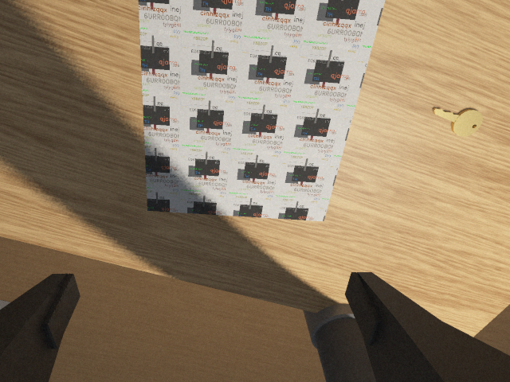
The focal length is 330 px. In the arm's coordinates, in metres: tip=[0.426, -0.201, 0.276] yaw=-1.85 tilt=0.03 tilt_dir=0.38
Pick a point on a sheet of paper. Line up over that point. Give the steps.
Sheet of paper: at (250, 102)
Going straight down, the gripper lands at: (217, 108)
Error right in the picture ≈ 0.032 m
Error up in the picture ≈ 0.007 m
Picture right, in the arm's axes = (cos(yaw), sin(yaw)) = (cos(-1.85), sin(-1.85)) = (-0.276, -0.961)
Picture up, in the arm's axes = (-sin(yaw), cos(yaw)) = (0.961, -0.276)
Move = error right × picture right + error up × picture up = 0.032 × (-0.276, -0.961) + 0.007 × (0.961, -0.276) = (-0.002, -0.033) m
Target = tip + move = (0.426, -0.201) + (-0.002, -0.033) = (0.424, -0.234) m
Length of the move = √((-0.002)² + (-0.033)²) = 0.033 m
Lined up to begin with (within 0.02 m)? 0.033 ≥ 0.02, so no
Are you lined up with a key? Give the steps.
Key: at (462, 121)
Going straight down, the gripper lands at: (217, 108)
Error right in the picture ≈ 0.246 m
Error up in the picture ≈ -0.009 m
Picture right, in the arm's axes = (cos(yaw), sin(yaw)) = (cos(-1.85), sin(-1.85)) = (-0.276, -0.961)
Picture up, in the arm's axes = (-sin(yaw), cos(yaw)) = (0.961, -0.276)
Move = error right × picture right + error up × picture up = 0.246 × (-0.276, -0.961) + (-0.009) × (0.961, -0.276) = (-0.077, -0.234) m
Target = tip + move = (0.426, -0.201) + (-0.077, -0.234) = (0.349, -0.435) m
Length of the move = √((-0.077)² + (-0.234)²) = 0.246 m
Lined up (within 0.02 m)? 0.246 ≥ 0.02, so no
